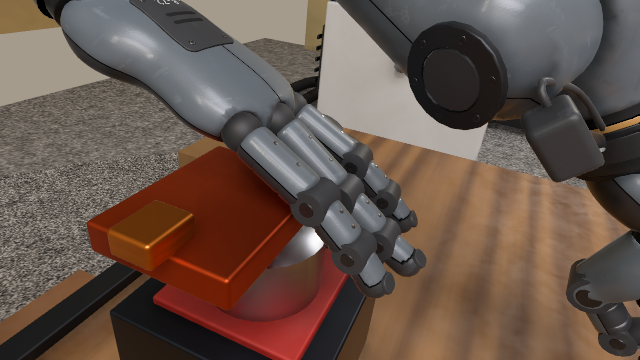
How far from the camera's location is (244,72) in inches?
7.42

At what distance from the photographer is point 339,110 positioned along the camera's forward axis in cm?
185.3

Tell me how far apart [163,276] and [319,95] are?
5.765 ft

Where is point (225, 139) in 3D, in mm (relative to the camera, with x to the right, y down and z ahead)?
(-41, -18, 178)

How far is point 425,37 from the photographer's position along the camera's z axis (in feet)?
0.511

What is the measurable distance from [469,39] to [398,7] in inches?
1.33

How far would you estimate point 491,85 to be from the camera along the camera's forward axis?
14.5cm

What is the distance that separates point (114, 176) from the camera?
2.130 m

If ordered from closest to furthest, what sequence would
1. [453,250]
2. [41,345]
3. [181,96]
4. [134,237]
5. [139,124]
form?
[134,237]
[181,96]
[41,345]
[453,250]
[139,124]

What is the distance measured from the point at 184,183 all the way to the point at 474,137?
162.6 centimetres

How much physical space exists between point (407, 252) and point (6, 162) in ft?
8.498

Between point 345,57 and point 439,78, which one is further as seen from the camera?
point 345,57

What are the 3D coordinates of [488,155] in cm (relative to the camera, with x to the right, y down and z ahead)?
(117.2, -17.0, 283.0)

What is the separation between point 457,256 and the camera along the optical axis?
0.454 metres

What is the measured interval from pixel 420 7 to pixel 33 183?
2.350 meters

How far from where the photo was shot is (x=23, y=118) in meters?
2.636

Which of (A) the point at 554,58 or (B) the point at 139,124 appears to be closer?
(A) the point at 554,58

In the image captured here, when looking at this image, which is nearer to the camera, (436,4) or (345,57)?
(436,4)

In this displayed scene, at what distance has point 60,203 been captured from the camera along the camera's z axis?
1.882 meters

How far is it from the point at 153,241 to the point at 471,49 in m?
0.130

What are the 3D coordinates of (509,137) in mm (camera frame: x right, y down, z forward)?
(1477, -331, 3172)

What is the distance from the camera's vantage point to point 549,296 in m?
0.412

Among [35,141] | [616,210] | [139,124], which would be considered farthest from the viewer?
[139,124]
